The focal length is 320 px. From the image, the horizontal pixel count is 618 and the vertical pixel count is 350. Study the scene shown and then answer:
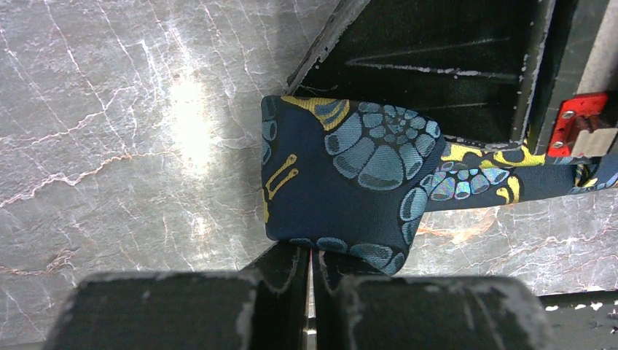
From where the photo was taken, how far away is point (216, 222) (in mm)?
146

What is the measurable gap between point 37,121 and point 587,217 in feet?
0.91

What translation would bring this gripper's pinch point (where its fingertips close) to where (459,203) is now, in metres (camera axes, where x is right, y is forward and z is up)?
(0.073, 0.005, 0.005)

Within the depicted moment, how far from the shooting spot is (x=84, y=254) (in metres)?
0.14

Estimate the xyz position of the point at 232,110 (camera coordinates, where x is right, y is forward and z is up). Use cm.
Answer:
(-3.4, 13.4, 2.8)

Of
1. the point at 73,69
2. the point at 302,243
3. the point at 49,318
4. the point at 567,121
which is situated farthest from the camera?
the point at 49,318

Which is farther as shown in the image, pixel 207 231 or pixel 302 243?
pixel 207 231

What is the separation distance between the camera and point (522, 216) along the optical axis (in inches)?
6.82

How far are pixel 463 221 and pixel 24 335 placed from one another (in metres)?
0.22

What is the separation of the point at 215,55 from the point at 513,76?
0.10 metres

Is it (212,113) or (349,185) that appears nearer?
(349,185)

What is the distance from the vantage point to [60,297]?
144 mm

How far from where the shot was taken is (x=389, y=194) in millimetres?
88

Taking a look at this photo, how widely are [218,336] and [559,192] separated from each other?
0.628 ft

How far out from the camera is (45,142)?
12.6 centimetres

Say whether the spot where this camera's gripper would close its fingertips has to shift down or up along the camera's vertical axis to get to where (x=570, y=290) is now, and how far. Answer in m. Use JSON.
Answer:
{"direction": "down", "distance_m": 0.053}

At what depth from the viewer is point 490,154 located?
140 millimetres

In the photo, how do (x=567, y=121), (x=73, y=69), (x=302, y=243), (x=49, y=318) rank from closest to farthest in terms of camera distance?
(x=567, y=121), (x=302, y=243), (x=73, y=69), (x=49, y=318)

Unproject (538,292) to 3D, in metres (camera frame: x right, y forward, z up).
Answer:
(0.138, 0.191, -0.072)

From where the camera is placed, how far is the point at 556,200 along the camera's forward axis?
0.17m

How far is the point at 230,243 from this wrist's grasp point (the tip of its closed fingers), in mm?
40

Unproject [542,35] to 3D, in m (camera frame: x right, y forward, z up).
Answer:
(0.047, 0.064, 0.029)

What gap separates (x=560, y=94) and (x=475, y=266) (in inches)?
5.24

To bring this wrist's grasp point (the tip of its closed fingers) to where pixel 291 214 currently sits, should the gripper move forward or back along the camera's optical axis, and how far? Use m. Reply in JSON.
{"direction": "back", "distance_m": 0.052}

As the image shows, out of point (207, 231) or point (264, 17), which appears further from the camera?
point (207, 231)

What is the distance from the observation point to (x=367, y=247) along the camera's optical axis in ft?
0.29

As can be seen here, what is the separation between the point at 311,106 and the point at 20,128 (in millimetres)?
118
